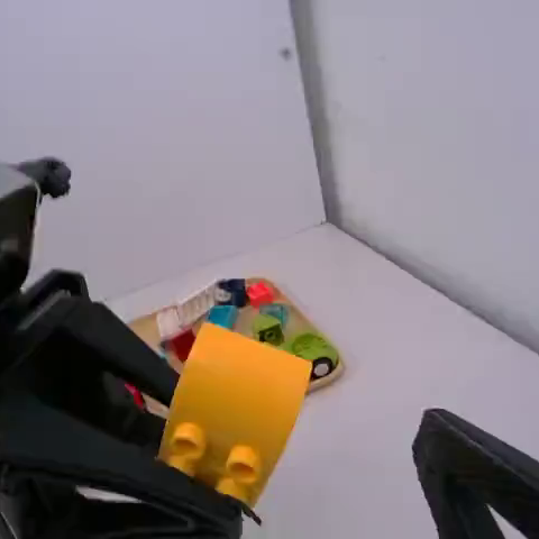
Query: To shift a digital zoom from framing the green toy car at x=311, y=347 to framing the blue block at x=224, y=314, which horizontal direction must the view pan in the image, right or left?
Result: Left
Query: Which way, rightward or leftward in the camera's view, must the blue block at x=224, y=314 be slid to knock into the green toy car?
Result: Rightward
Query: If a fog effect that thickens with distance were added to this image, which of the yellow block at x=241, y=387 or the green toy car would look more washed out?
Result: The green toy car
